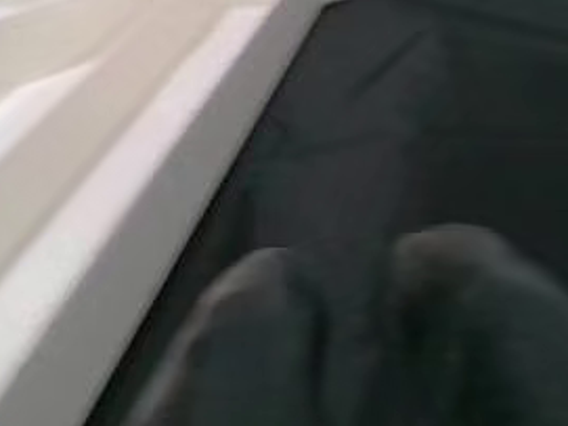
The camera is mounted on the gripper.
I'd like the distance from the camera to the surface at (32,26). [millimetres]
~316 mm

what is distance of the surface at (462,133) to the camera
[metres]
~0.314 m

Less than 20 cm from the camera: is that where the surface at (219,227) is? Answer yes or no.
no

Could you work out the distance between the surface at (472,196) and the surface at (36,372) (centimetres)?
~17.5 cm

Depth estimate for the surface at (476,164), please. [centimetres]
~29.5 cm

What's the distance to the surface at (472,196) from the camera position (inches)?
~10.9 in

